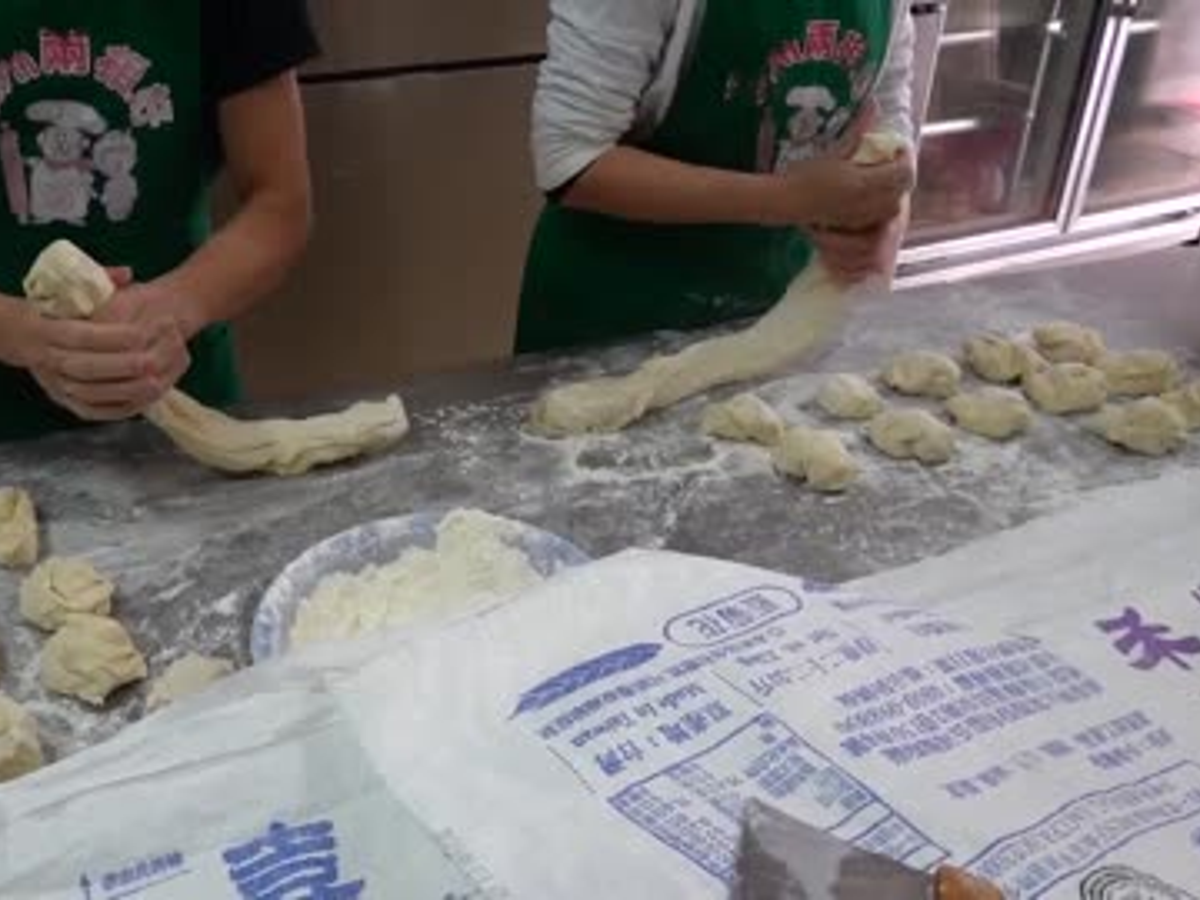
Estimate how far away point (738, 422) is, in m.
1.199
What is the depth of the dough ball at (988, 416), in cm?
122.8
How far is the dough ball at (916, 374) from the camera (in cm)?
129.1
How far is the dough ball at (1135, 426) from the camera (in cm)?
119.7
